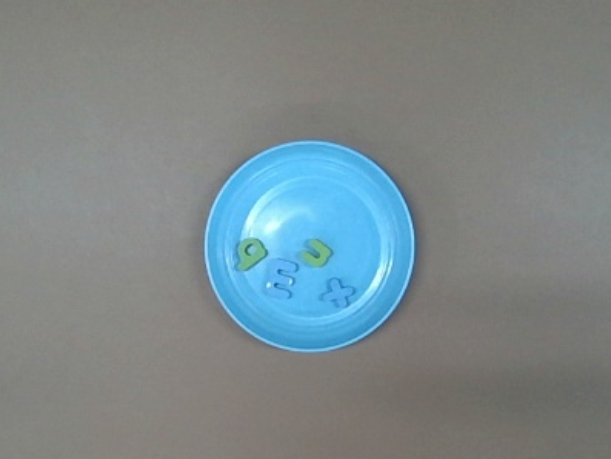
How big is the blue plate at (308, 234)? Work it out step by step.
True size ≈ 19.9 cm
Edge pixels: (309, 142), (309, 351)
Size in pixels = 351 - 142 = 209 px
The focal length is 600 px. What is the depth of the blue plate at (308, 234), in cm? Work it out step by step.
Distance = focal length · true size / size in pixels = 600 · 19.9 / 209 = 57.1 cm
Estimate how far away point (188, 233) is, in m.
0.59
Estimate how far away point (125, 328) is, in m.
0.61
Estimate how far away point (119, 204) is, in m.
0.59
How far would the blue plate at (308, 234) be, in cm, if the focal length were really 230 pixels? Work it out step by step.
Distance = focal length · true size / size in pixels = 230 · 19.9 / 209 = 21.9 cm
